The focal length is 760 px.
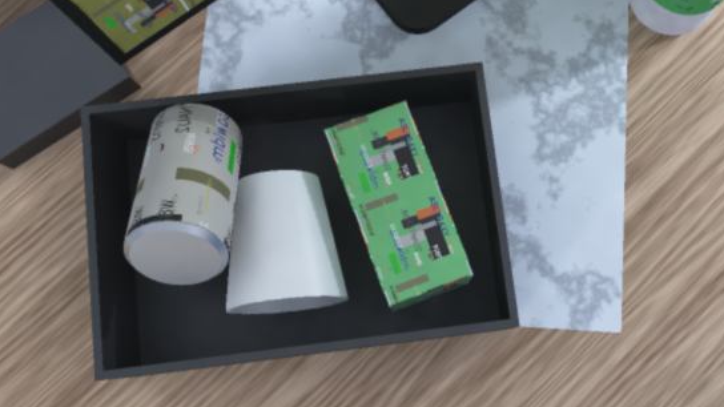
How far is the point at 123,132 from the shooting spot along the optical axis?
63.7 cm

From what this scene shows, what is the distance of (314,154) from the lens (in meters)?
0.64

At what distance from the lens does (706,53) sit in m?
0.64

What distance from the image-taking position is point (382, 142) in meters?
0.56

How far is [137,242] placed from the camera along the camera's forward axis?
0.50 meters

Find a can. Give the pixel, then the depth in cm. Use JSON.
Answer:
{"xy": [185, 196], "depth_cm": 51.1}

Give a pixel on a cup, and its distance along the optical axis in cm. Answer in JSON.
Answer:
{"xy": [282, 246], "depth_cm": 54.1}

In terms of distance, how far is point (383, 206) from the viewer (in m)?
0.55

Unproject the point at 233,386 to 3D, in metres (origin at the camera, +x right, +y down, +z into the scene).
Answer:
(-0.101, 0.146, 0.615)

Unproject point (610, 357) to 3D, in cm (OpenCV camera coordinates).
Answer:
(20.0, 12.4, 59.4)

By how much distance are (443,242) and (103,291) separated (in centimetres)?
24.8

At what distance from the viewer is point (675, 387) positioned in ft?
1.92

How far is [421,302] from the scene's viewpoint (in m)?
0.61

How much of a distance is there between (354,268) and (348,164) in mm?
104

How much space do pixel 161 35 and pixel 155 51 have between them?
0.11m

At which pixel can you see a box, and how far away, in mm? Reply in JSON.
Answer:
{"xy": [33, 83], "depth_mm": 648}

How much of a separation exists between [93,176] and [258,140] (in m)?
0.13
